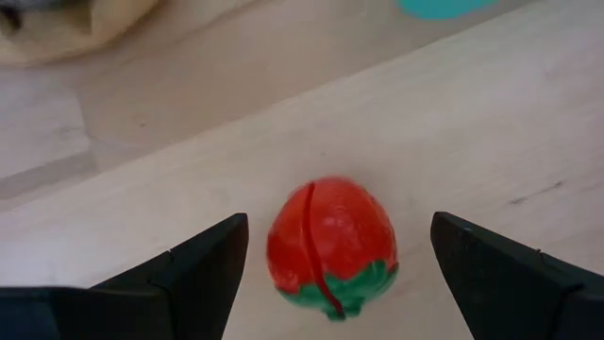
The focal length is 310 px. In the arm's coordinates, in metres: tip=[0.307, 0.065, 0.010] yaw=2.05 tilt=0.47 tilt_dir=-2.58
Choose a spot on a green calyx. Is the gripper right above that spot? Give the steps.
Green calyx: pixel (355, 287)
Spot straight below the gripper: (333, 226)
Gap right in the image ≈ 0.006 m
Gap up in the image ≈ -0.018 m
Image right, in the arm's axes = (cos(yaw), sin(yaw)) = (cos(2.05), sin(2.05)) = (-0.461, 0.887)
Image up, in the arm's axes = (-sin(yaw), cos(yaw)) = (-0.887, -0.461)
Move = gap right * image right + gap up * image up = 0.006 * (-0.461, 0.887) + (-0.018) * (-0.887, -0.461) = (0.013, 0.014) m
New position = tip + move = (0.307, 0.065) + (0.013, 0.014) = (0.320, 0.079) m
Length of the move = sqrt(0.013^2 + 0.014^2) = 0.019 m
Lined up (within 0.02 m)? 0.019 < 0.02, so yes
